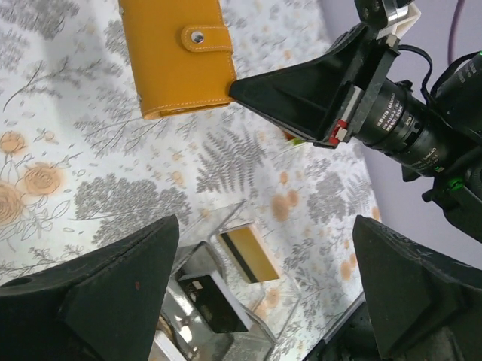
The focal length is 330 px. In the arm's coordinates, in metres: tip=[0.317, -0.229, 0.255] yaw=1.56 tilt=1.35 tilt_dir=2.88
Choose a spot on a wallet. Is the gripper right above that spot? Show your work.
Wallet: pixel (175, 30)
Where the gripper would land: (78, 265)
Gap right in the image ≈ -0.018 m, ignoring height (the point only appears right of the landing spot because of the viewpoint)
Gap up in the image ≈ 0.163 m
Image right, in the arm's axes = (cos(yaw), sin(yaw)) = (cos(1.56), sin(1.56)) = (0.011, 1.000)
Image up, in the arm's axes = (-sin(yaw), cos(yaw)) = (-1.000, 0.011)
Move = gap right · image right + gap up · image up = -0.018 · (0.011, 1.000) + 0.163 · (-1.000, 0.011) = (-0.163, -0.016) m
Goal = tip + move = (0.317, -0.229) + (-0.163, -0.016) = (0.154, -0.245) m
Distance to move = √((-0.163)² + (-0.016)²) = 0.164 m
Lined up (within 0.02 m)? 0.164 ≥ 0.02, so no
